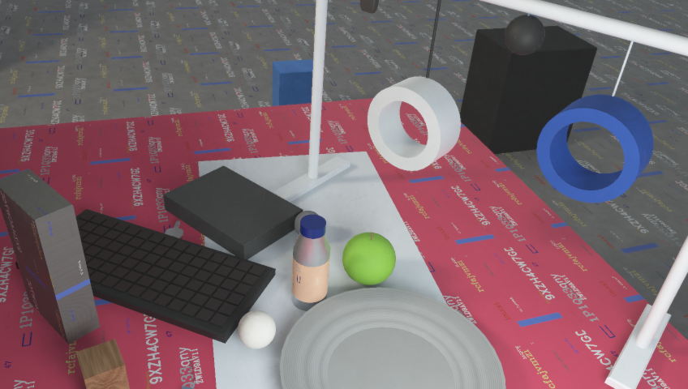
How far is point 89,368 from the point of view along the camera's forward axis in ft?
1.957

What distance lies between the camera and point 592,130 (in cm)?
271.1

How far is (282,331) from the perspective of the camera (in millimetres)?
705

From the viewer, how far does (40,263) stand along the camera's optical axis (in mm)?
615

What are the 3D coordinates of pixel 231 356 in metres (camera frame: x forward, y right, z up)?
(0.670, -0.126, -0.182)

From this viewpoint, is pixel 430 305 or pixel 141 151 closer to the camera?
pixel 430 305

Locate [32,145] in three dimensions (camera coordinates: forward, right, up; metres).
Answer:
(1.012, -0.530, 0.083)

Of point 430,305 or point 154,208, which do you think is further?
point 154,208

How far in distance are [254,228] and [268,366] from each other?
0.216m

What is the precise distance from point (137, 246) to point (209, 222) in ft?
0.325

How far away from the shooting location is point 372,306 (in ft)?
2.405

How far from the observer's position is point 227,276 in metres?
0.757

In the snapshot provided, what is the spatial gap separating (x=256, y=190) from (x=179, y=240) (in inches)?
5.62

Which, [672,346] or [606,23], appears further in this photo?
[672,346]

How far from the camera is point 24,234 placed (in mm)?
613

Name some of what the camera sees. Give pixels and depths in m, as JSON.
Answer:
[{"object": "ball", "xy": [256, 329], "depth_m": 0.656}, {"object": "box", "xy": [233, 211], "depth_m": 0.847}, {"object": "keyboard", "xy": [169, 275], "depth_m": 0.746}]

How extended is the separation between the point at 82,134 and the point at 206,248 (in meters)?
0.419

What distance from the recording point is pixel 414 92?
0.718m
